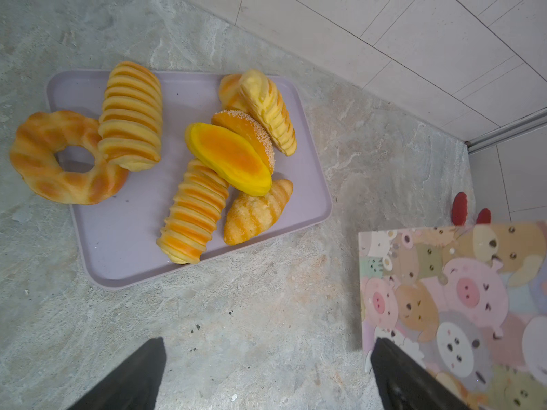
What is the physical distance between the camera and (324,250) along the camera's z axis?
0.417 metres

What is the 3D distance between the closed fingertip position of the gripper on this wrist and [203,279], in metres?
0.248

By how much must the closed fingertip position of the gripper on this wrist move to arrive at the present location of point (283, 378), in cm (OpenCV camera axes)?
(1.7, 18.8, 24.1)

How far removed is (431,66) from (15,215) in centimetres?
77.7

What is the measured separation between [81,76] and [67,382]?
0.347 metres

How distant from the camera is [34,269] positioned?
9.54 inches

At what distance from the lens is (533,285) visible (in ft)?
0.736

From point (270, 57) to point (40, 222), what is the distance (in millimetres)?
444

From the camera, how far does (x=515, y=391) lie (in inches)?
8.82

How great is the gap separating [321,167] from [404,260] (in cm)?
21.3

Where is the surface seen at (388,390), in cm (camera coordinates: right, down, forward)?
(4.0, 6.1, 7.8)

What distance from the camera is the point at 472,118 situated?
2.174ft

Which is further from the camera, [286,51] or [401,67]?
[401,67]

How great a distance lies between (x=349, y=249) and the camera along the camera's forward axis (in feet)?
1.457

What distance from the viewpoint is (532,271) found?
22.6cm

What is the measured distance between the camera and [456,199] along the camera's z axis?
0.629 m

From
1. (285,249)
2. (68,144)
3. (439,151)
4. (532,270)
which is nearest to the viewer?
(532,270)

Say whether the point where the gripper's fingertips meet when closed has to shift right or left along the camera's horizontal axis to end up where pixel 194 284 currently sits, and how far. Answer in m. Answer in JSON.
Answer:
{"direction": "left", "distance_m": 0.107}

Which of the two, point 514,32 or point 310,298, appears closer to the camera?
point 310,298

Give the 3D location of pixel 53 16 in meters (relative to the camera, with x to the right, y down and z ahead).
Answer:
(-0.291, -0.234, 0.312)

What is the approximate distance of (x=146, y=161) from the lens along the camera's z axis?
274 millimetres

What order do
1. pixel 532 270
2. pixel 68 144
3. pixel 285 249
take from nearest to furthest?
pixel 532 270 → pixel 68 144 → pixel 285 249

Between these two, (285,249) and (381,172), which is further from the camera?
(381,172)

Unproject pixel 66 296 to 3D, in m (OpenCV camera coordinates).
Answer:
(-0.233, 0.096, 0.248)

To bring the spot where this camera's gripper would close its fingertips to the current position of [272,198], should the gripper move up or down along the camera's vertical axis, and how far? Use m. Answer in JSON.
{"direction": "up", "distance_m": 0.063}

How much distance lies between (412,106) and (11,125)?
804 millimetres

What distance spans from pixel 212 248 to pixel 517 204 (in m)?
0.896
